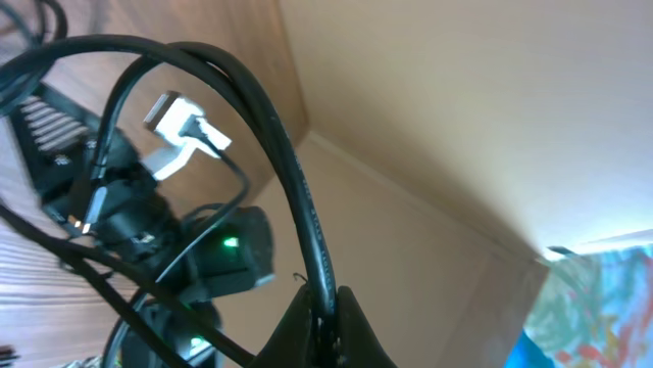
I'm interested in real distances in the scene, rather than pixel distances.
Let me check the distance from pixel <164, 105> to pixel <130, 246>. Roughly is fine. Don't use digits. twelve centimetres
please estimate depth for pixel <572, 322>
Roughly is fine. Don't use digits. two hundred nine centimetres
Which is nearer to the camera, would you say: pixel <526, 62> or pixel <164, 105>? pixel <164, 105>
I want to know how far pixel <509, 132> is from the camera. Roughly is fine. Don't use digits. fifty-three centimetres
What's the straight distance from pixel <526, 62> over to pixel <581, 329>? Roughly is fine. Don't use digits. two hundred thirty-nine centimetres
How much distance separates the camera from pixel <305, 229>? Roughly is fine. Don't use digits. eight centimetres
